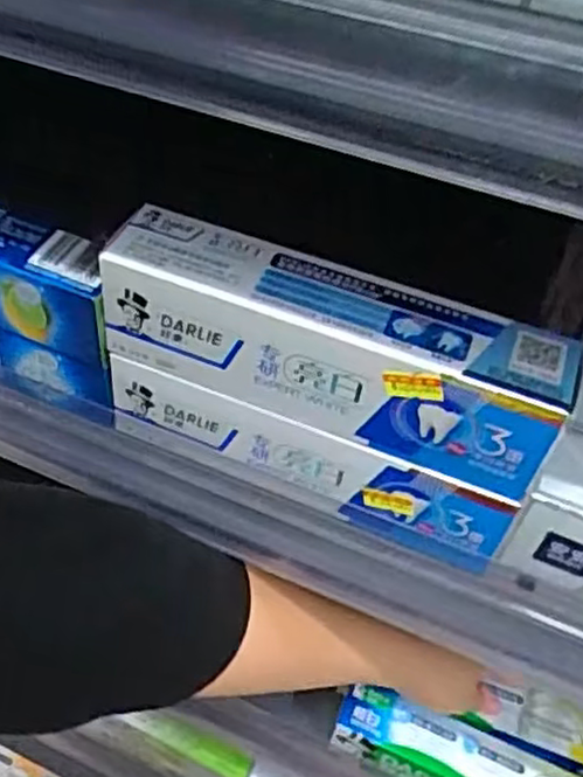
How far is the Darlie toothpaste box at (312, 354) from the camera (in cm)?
32.8
